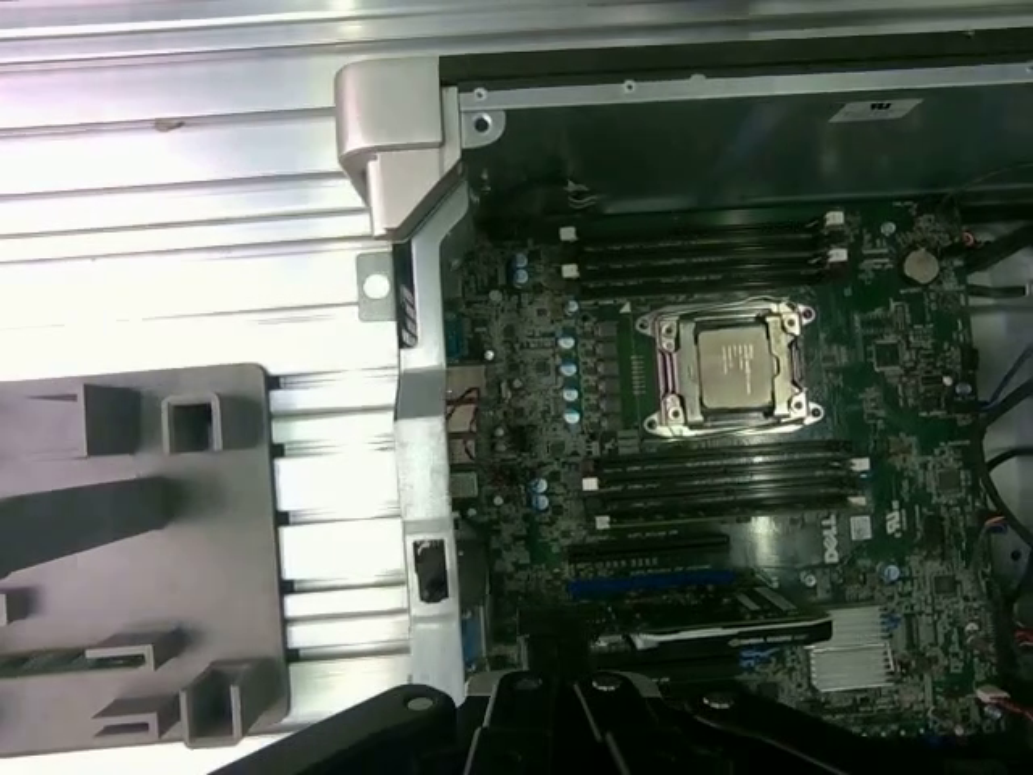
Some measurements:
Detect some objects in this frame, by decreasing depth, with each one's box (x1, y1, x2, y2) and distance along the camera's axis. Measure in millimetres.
1. gray plastic tray: [0, 365, 287, 756]; 360 mm
2. green motherboard: [445, 202, 997, 735]; 355 mm
3. silver CPU processor: [636, 297, 825, 438]; 354 mm
4. silver heatsink: [809, 605, 894, 693]; 348 mm

